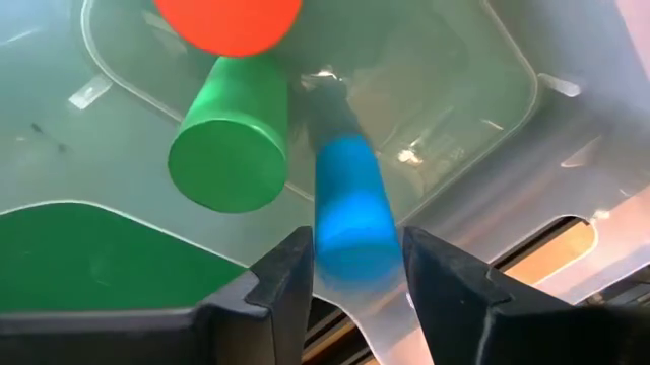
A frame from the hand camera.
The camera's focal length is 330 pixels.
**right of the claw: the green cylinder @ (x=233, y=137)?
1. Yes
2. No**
2

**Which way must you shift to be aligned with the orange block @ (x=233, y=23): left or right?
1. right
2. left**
2

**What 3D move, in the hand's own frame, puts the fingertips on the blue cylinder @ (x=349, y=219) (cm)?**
0.5 centimetres left / 0.8 centimetres up / 0.1 centimetres back.

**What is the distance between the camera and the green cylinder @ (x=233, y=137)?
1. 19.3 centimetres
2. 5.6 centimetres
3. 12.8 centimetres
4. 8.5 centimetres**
4

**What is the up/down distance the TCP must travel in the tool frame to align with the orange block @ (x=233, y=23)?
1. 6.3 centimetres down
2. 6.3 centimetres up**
2

